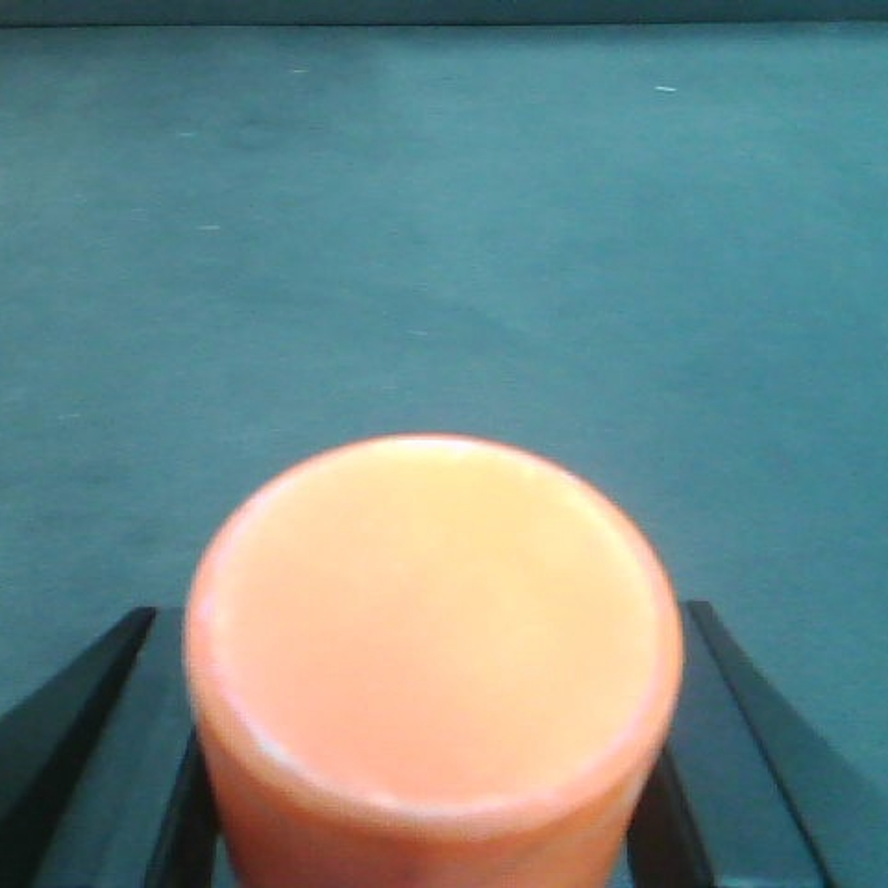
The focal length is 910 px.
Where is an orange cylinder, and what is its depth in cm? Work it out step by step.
Pixel: (433, 633)
Edges: (187, 661), (681, 661)
Apparent size = 681 - 187 = 494 px
True size ~ 4.6 cm
Distance = focal length * true size / apparent size = 910 * 4.6 / 494 = 8.5 cm
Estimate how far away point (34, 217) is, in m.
0.63
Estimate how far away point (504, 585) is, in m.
0.09
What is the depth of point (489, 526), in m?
0.10
